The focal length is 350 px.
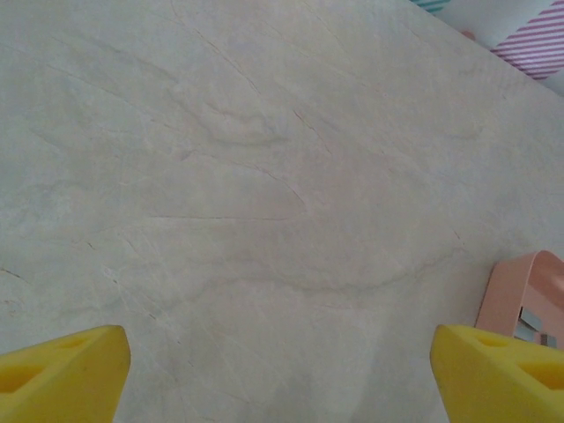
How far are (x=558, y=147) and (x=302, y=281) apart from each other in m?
0.39

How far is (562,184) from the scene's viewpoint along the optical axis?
0.41 m

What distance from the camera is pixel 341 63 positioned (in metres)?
0.33

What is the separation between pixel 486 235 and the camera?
344mm

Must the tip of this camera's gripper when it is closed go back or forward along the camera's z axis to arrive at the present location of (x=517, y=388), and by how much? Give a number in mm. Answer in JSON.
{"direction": "back", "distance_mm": 32}

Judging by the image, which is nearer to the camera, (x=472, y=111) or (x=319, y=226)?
(x=319, y=226)

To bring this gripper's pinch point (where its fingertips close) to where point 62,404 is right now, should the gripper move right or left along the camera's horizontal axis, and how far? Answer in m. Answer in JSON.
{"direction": "left", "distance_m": 0.042}

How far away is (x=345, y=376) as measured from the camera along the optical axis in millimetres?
257

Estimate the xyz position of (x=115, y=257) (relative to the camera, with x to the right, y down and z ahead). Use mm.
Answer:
(-104, 29, 222)

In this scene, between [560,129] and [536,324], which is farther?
[560,129]

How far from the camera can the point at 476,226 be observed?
0.34 meters

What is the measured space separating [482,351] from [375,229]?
231 mm

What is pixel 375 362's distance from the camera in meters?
0.27

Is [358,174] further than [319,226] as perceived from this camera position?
Yes

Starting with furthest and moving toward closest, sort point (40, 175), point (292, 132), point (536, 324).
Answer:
1. point (536, 324)
2. point (292, 132)
3. point (40, 175)

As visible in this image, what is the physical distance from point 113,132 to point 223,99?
0.289 ft

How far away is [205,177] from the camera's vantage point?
0.26m

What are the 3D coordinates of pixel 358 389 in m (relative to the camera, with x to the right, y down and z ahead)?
(0.061, 0.133, 0.258)

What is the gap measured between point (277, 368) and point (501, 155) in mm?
337

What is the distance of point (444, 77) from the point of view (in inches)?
15.02

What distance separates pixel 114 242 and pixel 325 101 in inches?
8.37

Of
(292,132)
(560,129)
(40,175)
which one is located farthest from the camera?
(560,129)

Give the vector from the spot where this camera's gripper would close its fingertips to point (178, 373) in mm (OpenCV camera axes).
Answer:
(-63, 67, 126)

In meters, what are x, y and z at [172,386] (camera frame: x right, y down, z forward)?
(-0.066, 0.109, 0.216)

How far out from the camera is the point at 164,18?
0.28 meters

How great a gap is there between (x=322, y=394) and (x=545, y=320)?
25.4cm

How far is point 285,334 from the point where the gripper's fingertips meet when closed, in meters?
0.17
